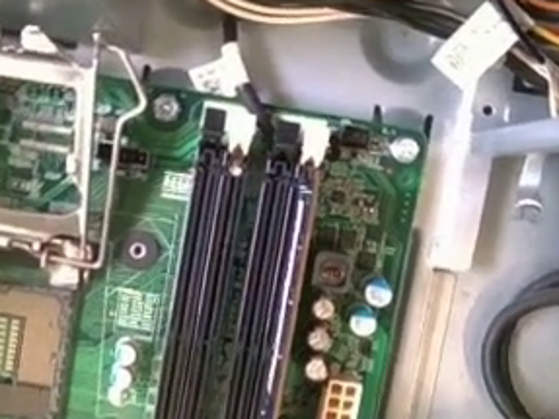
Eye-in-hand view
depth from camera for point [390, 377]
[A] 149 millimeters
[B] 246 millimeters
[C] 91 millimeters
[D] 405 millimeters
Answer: B
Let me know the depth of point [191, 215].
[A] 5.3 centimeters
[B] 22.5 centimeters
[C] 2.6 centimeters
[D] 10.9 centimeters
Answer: B
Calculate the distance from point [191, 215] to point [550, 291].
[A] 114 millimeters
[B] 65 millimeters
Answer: A
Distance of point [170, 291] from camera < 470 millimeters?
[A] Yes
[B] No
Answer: A
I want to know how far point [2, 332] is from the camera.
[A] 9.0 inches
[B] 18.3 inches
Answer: A
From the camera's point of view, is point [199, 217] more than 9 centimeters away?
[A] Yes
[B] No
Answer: A
